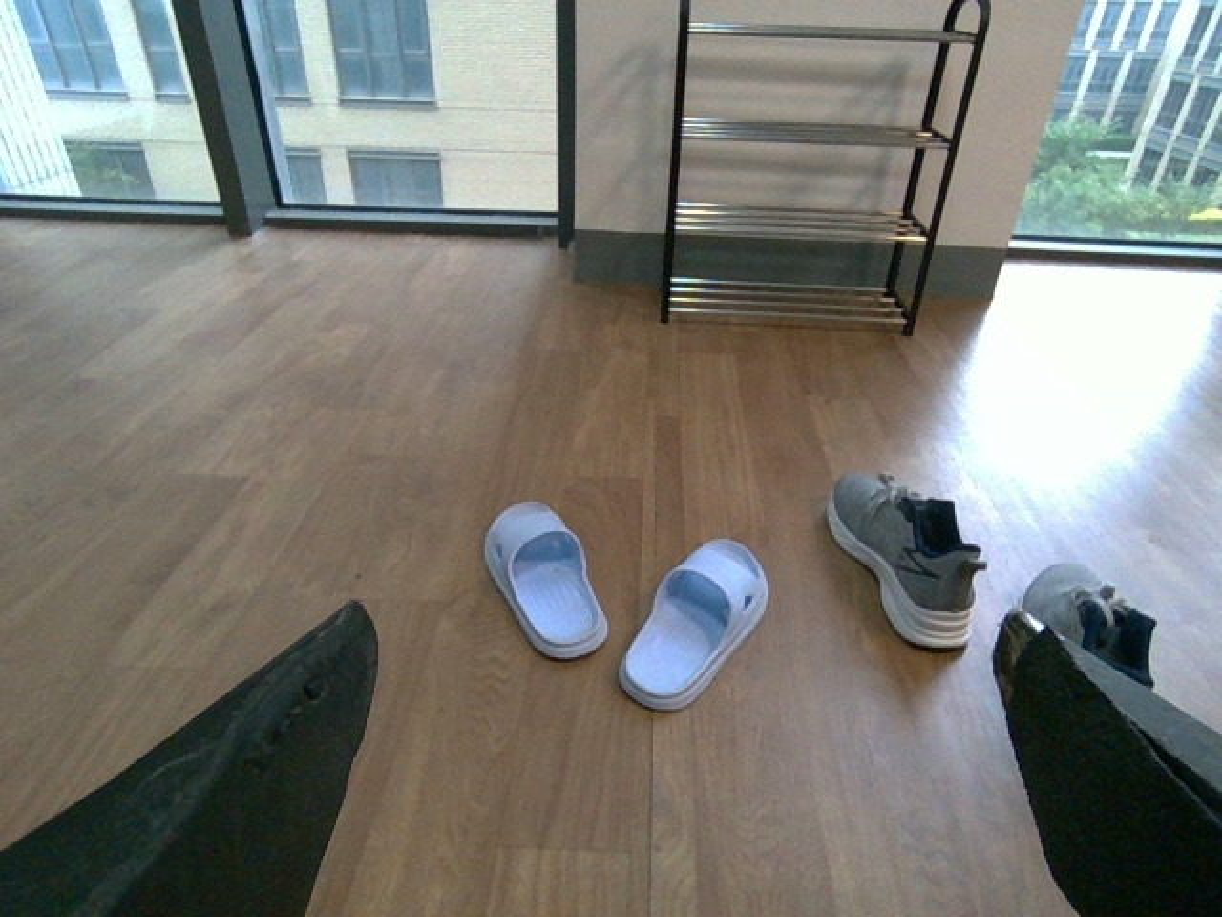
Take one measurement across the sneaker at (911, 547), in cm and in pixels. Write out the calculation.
Real size: about 22.4 cm
Edges: (861, 473), (969, 633)
Size in the image = sqrt((969 - 861)^2 + (633 - 473)^2) = 193 px
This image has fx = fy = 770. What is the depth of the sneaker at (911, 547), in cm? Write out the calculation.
Depth = focal length * real size / size in the image = 770 * 22.4 / 193 = 89.4 cm
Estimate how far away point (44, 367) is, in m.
1.321
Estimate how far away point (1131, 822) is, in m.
0.076
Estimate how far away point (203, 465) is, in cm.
105.8
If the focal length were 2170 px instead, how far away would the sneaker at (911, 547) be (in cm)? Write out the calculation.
Depth = focal length * real size / size in the image = 2170 * 22.4 / 193 = 251.9 cm
